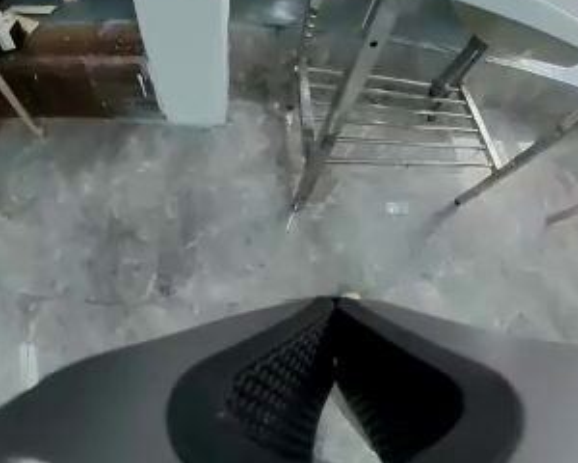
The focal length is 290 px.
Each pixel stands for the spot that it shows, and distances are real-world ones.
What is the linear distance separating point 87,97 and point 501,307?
1664 mm

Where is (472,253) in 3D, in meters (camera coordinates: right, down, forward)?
(0.693, 0.114, 1.004)

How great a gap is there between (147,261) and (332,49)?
939 mm

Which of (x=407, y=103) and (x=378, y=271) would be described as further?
(x=407, y=103)

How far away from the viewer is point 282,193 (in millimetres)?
973

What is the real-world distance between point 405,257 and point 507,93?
1081mm

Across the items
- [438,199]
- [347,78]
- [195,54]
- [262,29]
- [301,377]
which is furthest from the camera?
[438,199]

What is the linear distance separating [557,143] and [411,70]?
1235mm

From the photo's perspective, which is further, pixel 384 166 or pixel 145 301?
pixel 384 166

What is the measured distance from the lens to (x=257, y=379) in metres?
0.077

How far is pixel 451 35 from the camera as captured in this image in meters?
0.930

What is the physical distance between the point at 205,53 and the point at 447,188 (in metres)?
1.020

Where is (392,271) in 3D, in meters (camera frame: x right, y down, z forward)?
(0.336, 0.140, 0.946)

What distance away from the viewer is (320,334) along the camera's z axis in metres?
0.105

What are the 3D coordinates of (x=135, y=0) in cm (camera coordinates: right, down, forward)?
(-39.0, -51.4, 52.2)

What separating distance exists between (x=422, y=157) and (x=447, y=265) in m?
0.450

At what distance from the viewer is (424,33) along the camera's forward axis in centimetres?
89.9

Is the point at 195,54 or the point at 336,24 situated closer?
the point at 195,54

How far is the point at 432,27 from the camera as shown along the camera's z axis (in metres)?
0.924

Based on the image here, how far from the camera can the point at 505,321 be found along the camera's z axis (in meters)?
0.941

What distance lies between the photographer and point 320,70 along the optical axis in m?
0.916

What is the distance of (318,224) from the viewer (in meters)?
0.959

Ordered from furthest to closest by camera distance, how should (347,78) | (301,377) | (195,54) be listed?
(195,54) → (347,78) → (301,377)
